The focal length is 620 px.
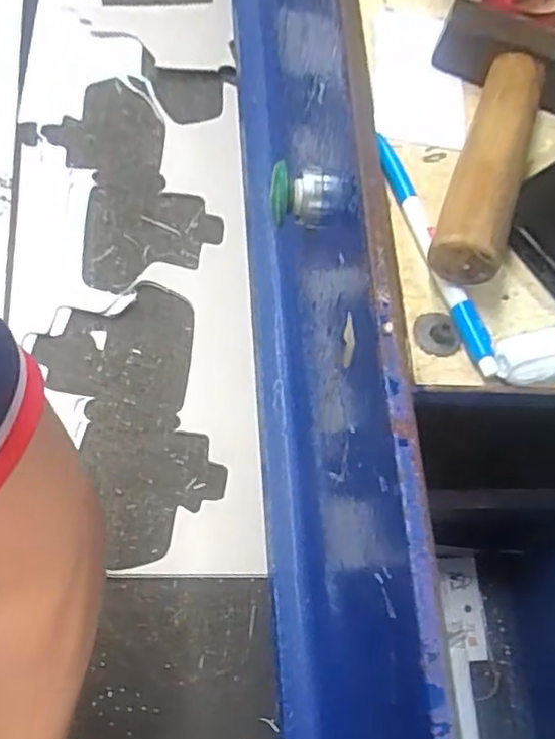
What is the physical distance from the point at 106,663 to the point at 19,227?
0.48 meters

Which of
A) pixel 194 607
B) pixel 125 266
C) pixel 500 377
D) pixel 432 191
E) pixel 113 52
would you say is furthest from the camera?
pixel 113 52

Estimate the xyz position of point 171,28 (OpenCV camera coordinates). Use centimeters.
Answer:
(-13.0, -37.9, 84.8)

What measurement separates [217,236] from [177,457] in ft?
0.85

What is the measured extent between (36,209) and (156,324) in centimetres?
20.1

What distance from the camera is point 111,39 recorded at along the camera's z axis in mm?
836

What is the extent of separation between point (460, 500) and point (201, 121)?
0.60 meters

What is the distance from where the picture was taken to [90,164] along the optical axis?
74.9 centimetres

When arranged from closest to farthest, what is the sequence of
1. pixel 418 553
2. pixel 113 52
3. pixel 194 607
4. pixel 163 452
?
pixel 418 553 → pixel 194 607 → pixel 163 452 → pixel 113 52

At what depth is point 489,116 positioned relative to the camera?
13.80 inches

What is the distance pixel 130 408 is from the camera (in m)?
0.61

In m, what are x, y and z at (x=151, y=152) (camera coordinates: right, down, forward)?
(-0.144, -0.227, 0.772)

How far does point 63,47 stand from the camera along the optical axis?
82.7cm

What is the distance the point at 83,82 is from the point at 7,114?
94 mm

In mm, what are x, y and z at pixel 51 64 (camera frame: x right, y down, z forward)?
(-265, -334, 815)

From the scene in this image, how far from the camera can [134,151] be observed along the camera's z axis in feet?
2.53

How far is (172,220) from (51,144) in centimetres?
15.4

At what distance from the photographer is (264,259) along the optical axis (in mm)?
574

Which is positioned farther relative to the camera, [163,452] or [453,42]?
[163,452]

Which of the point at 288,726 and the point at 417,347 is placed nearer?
the point at 417,347

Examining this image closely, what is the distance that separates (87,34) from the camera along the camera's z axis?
839mm

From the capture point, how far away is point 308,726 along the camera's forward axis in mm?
381

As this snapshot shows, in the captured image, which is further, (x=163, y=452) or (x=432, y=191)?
(x=163, y=452)
